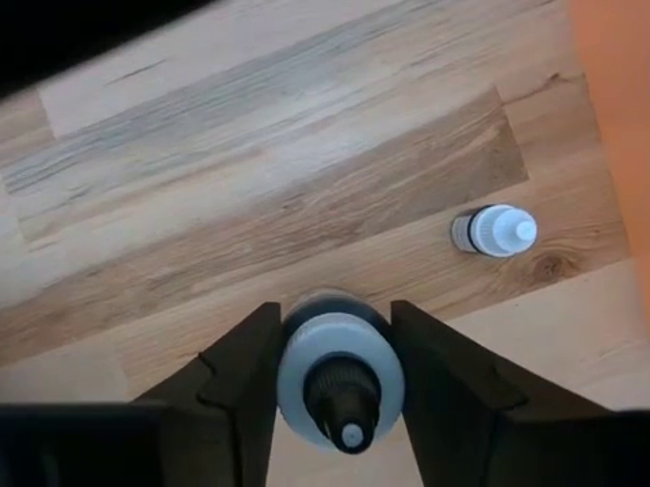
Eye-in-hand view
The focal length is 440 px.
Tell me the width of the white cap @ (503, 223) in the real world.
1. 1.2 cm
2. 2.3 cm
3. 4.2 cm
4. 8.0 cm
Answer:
2. 2.3 cm
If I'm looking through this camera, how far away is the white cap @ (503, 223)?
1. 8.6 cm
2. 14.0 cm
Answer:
2. 14.0 cm
